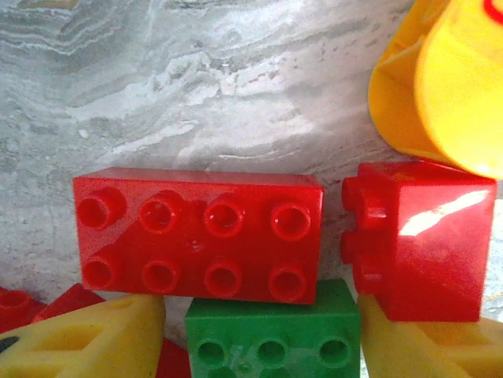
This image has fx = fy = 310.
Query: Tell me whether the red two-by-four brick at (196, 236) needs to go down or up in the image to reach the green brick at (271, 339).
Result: down
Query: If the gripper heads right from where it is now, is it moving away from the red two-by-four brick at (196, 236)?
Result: yes
